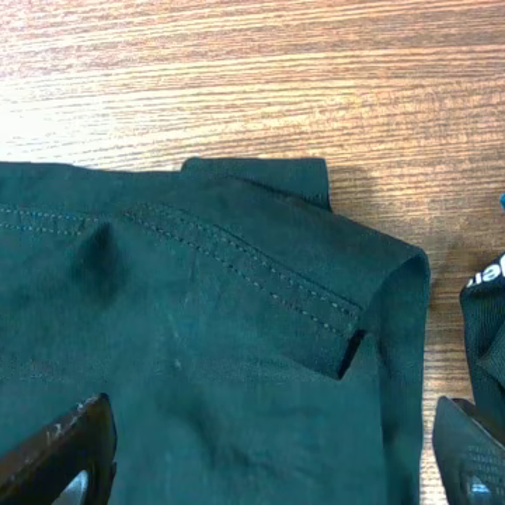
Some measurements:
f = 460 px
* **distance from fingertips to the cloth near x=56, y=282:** 12.4 cm
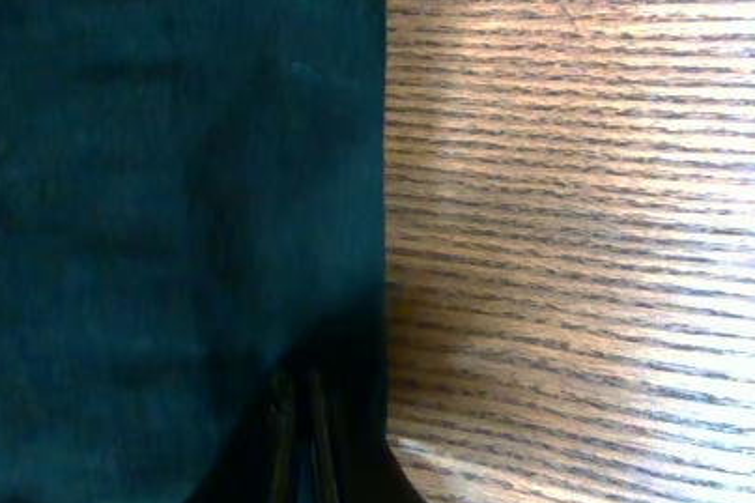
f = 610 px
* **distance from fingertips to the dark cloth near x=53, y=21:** 7.6 cm
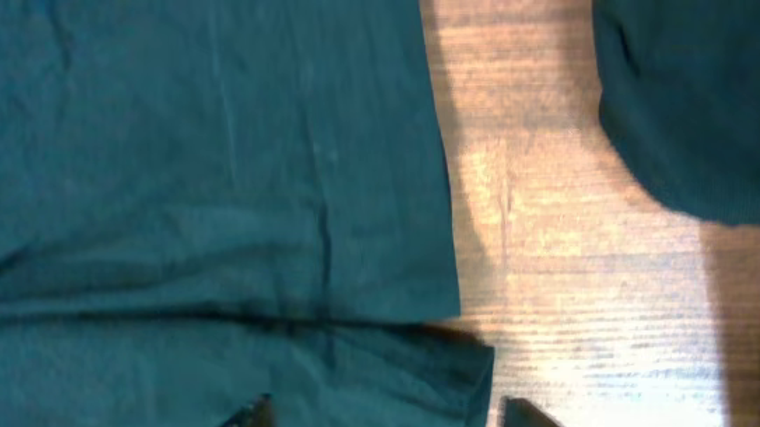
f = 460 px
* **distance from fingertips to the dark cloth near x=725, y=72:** 16.0 cm
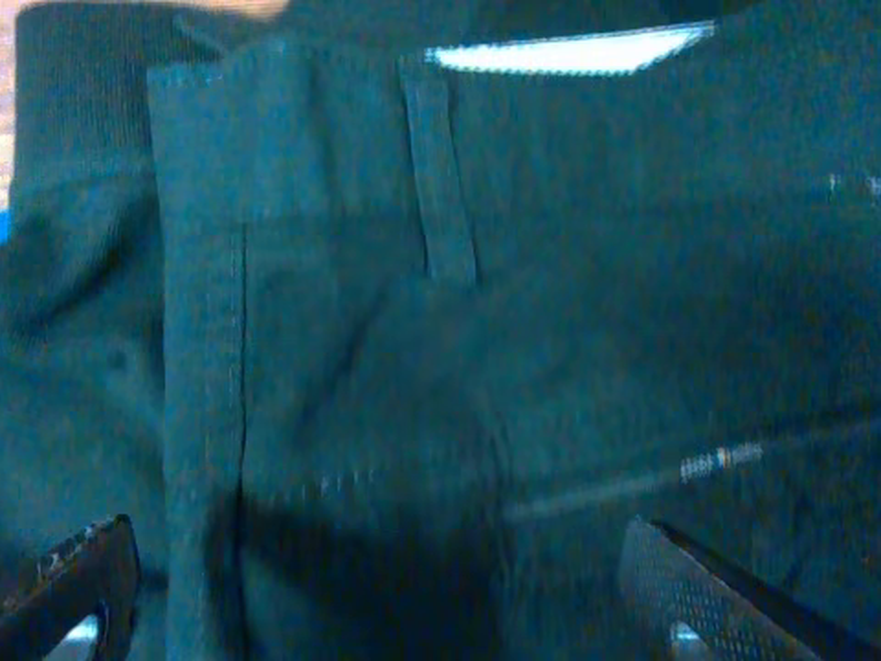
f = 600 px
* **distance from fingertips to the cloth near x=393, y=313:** 5.2 cm
